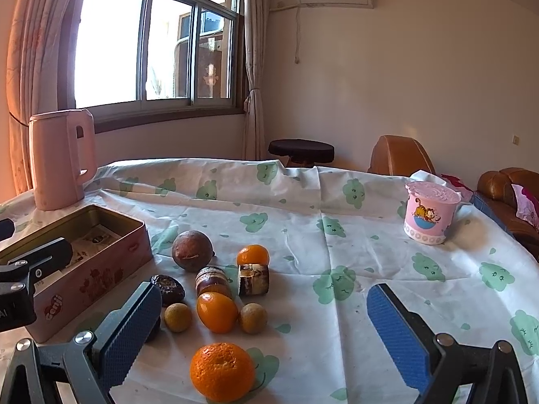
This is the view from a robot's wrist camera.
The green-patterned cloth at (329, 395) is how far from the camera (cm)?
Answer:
14.4 cm
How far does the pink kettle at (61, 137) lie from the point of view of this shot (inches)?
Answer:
15.1 in
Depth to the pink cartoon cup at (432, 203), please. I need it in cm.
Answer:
32.1 cm
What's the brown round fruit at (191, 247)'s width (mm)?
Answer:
46 mm
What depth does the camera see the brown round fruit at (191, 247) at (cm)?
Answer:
26.2 cm
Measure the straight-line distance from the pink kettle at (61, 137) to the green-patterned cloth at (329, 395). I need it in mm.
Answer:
612 mm
